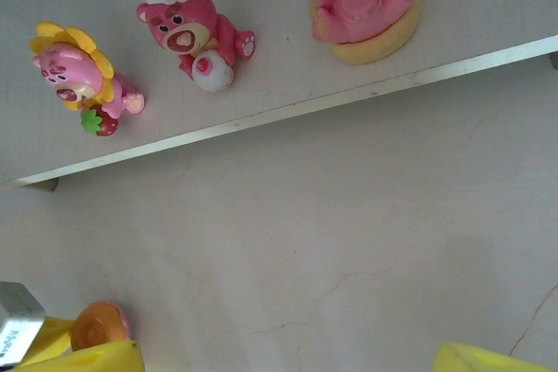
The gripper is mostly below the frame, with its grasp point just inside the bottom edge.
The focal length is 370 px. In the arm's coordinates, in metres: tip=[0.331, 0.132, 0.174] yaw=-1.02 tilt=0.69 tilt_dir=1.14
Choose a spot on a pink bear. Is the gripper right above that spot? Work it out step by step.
Pink bear: pixel (195, 43)
Going straight down, the gripper lands at: (392, 301)
Gap right in the picture: about -0.079 m
Gap up in the picture: about 0.137 m
Picture right, in the arm's axes = (cos(yaw), sin(yaw)) = (cos(-1.02), sin(-1.02)) = (0.523, -0.852)
Picture up, in the arm's axes = (-sin(yaw), cos(yaw)) = (0.852, 0.523)
Move = gap right * picture right + gap up * picture up = -0.079 * (0.523, -0.852) + 0.137 * (0.852, 0.523) = (0.075, 0.139) m
Target = tip + move = (0.331, 0.132) + (0.075, 0.139) = (0.406, 0.271) m
Distance to move = sqrt(0.075^2 + 0.139^2) = 0.158 m
Lined up (within 0.02 m)? 0.158 >= 0.02, so no
